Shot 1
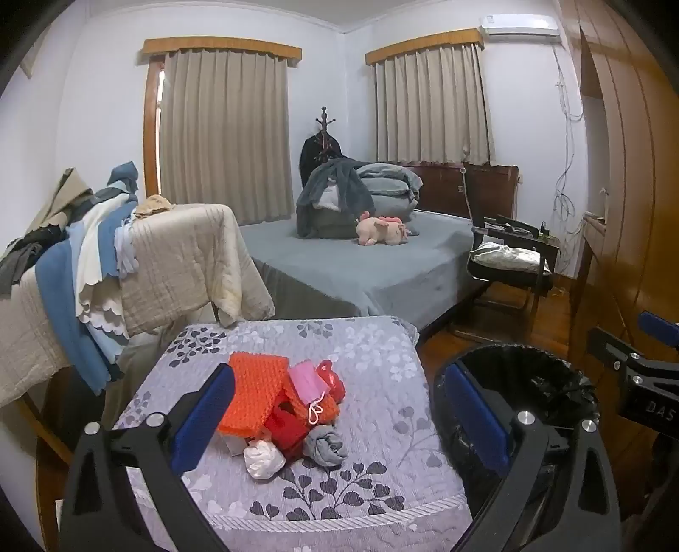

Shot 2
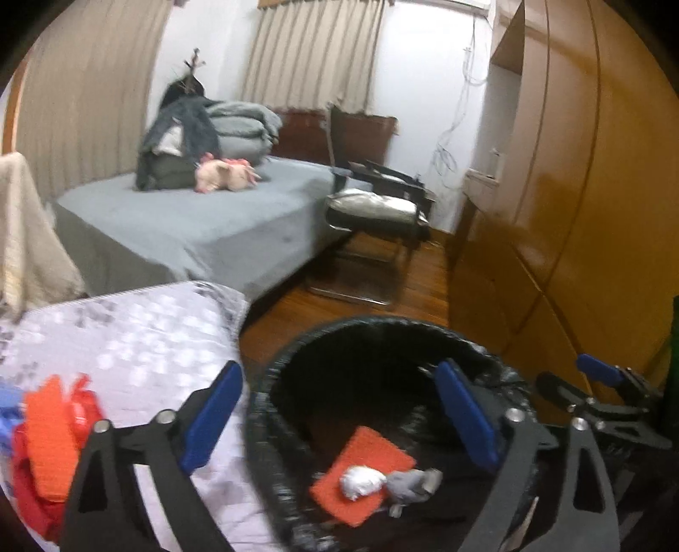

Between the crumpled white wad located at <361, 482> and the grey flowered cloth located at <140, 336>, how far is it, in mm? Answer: 344 mm
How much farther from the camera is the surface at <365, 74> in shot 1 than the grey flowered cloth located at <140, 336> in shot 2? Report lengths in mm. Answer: 2293 mm
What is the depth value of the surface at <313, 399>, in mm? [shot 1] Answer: 328 mm
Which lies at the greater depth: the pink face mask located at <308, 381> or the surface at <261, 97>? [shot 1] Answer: The surface at <261, 97>
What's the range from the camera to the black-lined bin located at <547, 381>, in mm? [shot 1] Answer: 403 mm
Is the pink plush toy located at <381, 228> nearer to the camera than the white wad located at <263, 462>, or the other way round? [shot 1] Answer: The white wad
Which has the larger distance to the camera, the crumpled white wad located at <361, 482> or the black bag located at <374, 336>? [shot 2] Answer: The black bag
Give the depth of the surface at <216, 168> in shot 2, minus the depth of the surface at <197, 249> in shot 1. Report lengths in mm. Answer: 415 mm
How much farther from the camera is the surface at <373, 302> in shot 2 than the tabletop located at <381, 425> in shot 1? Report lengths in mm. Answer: 935 mm
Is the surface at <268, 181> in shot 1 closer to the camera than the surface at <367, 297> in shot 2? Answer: Nope
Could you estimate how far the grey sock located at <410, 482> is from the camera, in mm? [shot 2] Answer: 257 mm
